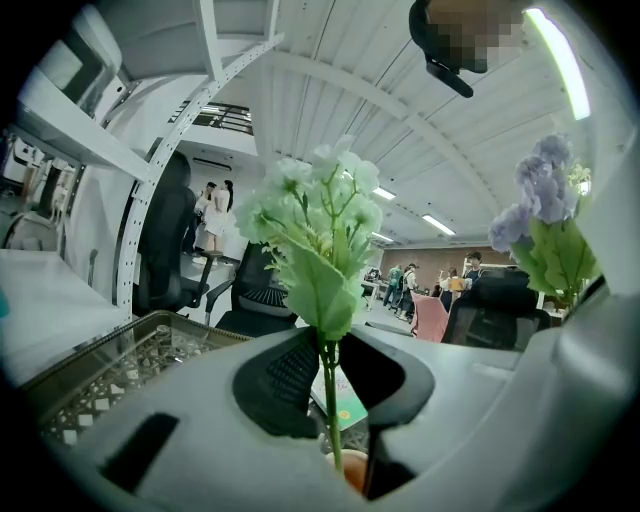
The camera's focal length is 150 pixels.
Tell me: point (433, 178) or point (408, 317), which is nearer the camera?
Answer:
Point (433, 178).
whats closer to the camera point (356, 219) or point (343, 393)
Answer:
Point (356, 219) is closer.
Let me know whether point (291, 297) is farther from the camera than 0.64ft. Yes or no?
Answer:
no
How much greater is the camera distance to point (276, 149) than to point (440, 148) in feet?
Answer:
4.3ft behind.
